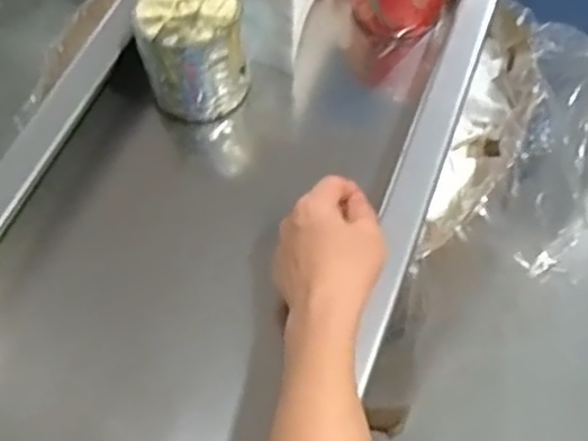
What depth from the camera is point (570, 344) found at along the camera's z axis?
140.2 centimetres

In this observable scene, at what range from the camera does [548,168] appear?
2.791 feet

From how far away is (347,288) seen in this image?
0.442m

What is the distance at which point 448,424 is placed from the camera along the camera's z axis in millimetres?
1330

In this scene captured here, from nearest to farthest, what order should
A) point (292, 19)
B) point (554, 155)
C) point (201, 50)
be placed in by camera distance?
point (201, 50)
point (292, 19)
point (554, 155)

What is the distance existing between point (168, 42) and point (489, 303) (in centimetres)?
101.7

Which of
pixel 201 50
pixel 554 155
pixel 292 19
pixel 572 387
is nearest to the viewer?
pixel 201 50

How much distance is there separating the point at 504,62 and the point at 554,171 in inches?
7.81

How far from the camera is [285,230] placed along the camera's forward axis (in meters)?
0.488

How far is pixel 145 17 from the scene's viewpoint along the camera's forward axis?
545 millimetres

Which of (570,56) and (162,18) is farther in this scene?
(570,56)

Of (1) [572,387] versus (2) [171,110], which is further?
(1) [572,387]

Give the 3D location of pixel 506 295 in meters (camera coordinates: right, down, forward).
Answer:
(0.418, 0.146, 1.401)

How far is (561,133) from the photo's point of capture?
0.888 m

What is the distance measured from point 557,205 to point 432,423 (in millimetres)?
596

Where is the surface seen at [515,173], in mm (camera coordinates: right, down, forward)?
(256, -54, 819)

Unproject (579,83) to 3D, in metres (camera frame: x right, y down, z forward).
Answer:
(0.377, -0.181, 0.931)

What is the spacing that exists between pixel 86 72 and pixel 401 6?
27.5 centimetres

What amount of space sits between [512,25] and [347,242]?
62.2 centimetres

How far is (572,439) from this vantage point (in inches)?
52.93

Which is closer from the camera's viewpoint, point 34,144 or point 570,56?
point 34,144

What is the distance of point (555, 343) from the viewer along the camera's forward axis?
1.400 meters

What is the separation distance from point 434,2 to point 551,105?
32.0 centimetres
